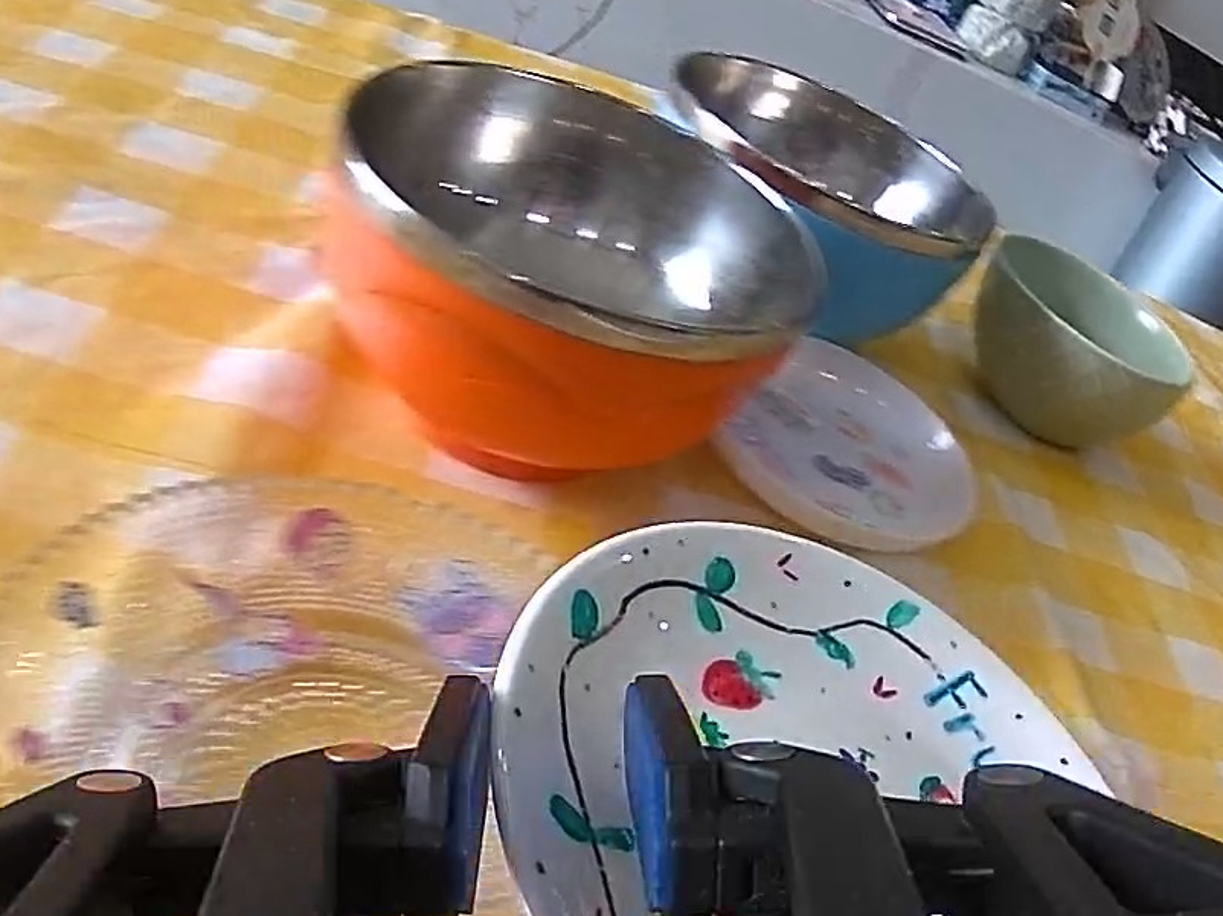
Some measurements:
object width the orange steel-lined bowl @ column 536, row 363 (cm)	10
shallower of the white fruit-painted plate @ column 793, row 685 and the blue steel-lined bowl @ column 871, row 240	white fruit-painted plate
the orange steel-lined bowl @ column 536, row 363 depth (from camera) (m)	0.22
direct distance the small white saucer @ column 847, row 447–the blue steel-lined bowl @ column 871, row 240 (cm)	6
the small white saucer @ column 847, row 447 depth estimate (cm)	33
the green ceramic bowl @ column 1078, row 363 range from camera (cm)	36
